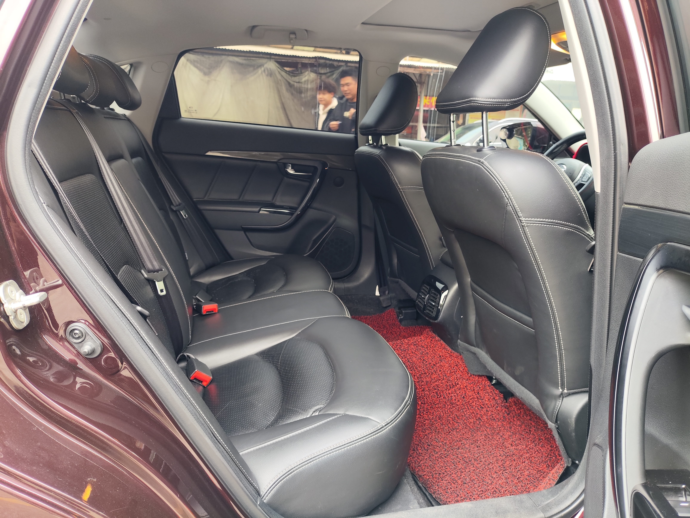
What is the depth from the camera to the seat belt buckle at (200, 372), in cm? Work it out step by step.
Edges: (186, 365), (211, 379)
True size across the view ≈ 6.9 cm
Apparent size = √((211 - 186)² + (379 - 365)²) = 29 px
Focal length ≈ 480 px
Distance = focal length · true size / apparent size = 480 · 6.9 / 29 = 114.2 cm
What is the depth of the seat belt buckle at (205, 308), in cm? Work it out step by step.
Edges: (194, 308), (218, 307)
True size across the view ≈ 7.3 cm
Apparent size = √((218 - 194)² + (308 - 307)²) = 24 px
Distance = focal length · true size / apparent size = 480 · 7.3 / 24 = 146.0 cm
